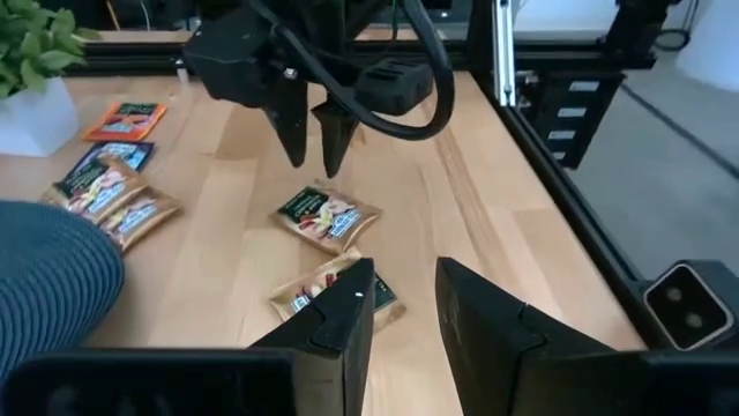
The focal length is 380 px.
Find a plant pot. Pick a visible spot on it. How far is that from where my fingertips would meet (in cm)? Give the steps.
Where the fingertips would meet: at (407, 276), depth ≈ 11.0 cm
Plant pot: at (39, 121), depth ≈ 35.5 cm
Ahead = object depth - fingertip depth = 35.5 - 11.0 = 24.5 cm
Right of the fingertips ≈ -33.0 cm
Down from the fingertips ≈ -10.5 cm
Total distance = sqrt(ahead^2 + right^2 + down^2) = sqrt(24.5^2 + (-33.0)^2 + (-10.5)^2) = 42.4 cm
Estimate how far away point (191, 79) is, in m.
0.51
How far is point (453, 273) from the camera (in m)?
0.09
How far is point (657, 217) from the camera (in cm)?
139.1
